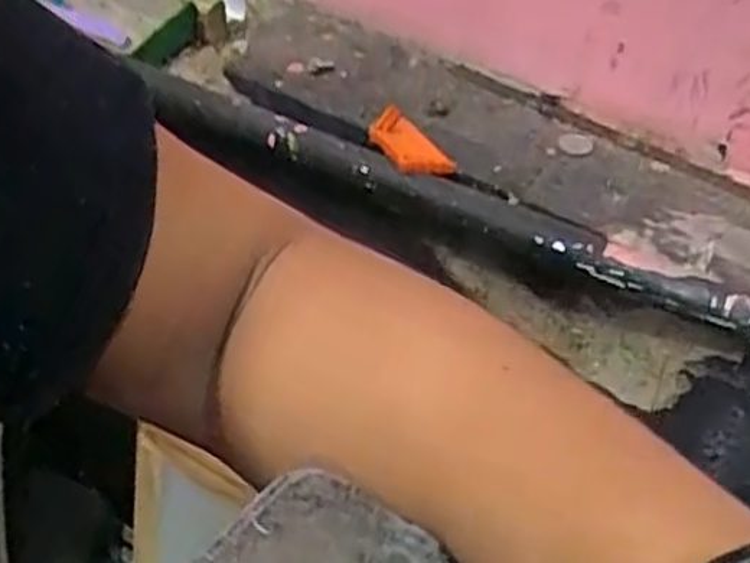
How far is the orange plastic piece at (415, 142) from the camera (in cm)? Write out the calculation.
Edge pixels: (383, 108), (451, 173)
True span ≈ 6.1 cm
Span in the image = √((451 − 383)² + (173 − 108)²) = 94 px
Focal length ≈ 900 px
Depth = focal length × true span / span in the image = 900 × 6.1 / 94 = 58.4 cm
